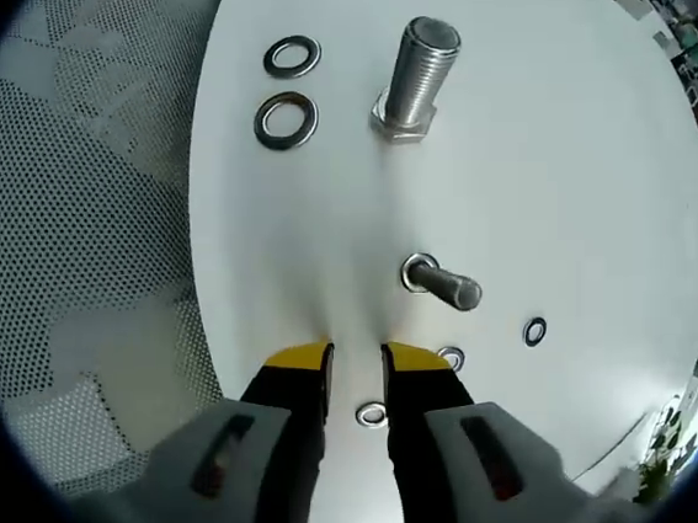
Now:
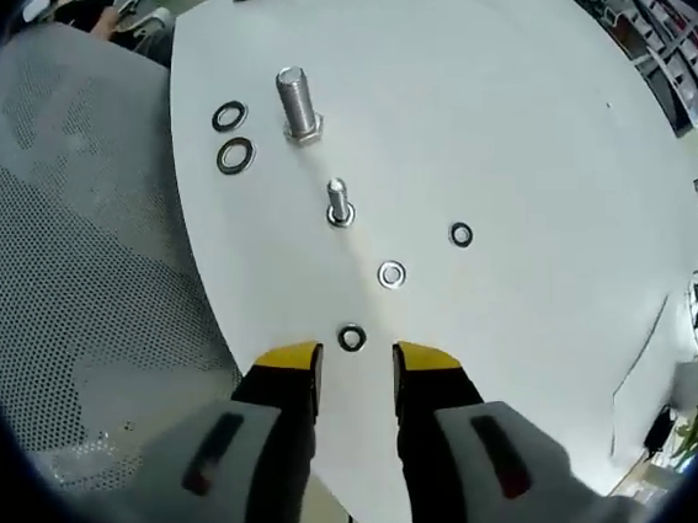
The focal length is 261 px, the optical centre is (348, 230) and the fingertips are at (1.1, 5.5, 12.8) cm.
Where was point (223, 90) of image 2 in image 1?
[292, 20]
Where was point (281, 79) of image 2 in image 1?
[416, 35]
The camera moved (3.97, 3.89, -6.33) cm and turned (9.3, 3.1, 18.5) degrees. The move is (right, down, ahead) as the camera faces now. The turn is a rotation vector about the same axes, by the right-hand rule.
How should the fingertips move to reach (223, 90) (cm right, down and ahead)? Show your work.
In image 1: (292, 20)
Lens distortion: too large to triangulate
Depth by eye: about 21.6 cm
Right of the camera: about -12.9 cm
Down from the camera: about -14.4 cm
From the fingertips = (right, down, depth) - fingertips = (-12.9, -14.4, 21.6) - (1.1, 5.5, 12.8) = (-14.0, -19.9, 8.8) cm
Between the fingers? no
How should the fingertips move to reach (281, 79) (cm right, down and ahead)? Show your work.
In image 1: (416, 35)
Lens distortion: too large to triangulate
Depth by eye: about 13.6 cm
Right of the camera: about -4.1 cm
Down from the camera: about -9.3 cm
From the fingertips = (right, down, depth) - fingertips = (-4.1, -9.3, 13.6) - (1.1, 5.5, 12.8) = (-5.2, -14.8, 0.8) cm
Between the fingers? no
